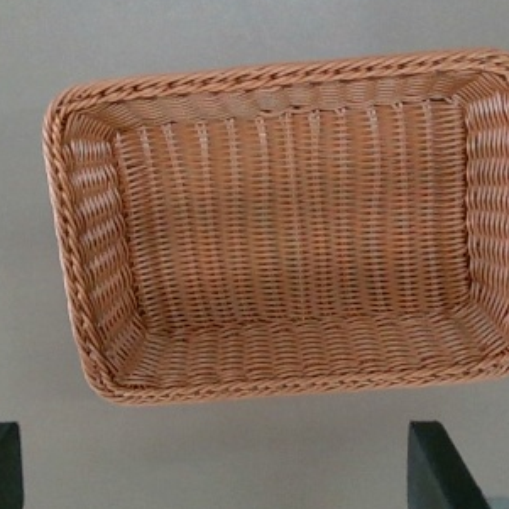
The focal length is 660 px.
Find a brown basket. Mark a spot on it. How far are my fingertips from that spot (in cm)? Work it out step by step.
Where the fingertips would meet: pixel (216, 436), depth: about 16.4 cm
Brown basket: pixel (291, 227), depth: about 52.4 cm
Ahead = object depth - fingertip depth = 52.4 - 16.4 = 36.0 cm
Right of the fingertips: about 3.8 cm
Down from the fingertips: about -3.1 cm
Total distance = sqrt(ahead^2 + right^2 + down^2) = sqrt(36.0^2 + 3.8^2 + (-3.1)^2) = 36.3 cm
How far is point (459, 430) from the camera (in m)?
0.558
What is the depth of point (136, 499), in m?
0.576
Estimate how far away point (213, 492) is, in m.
0.573
